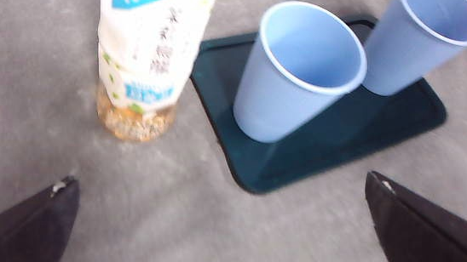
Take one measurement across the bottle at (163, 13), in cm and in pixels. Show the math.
True span ≈ 6.2 cm
Edges: (100, 11), (208, 15)
Span in the image = √((208 − 100)² + (15 − 11)²) = 108 px
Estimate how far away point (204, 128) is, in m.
0.357
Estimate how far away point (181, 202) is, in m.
0.315
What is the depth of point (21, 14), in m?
0.366
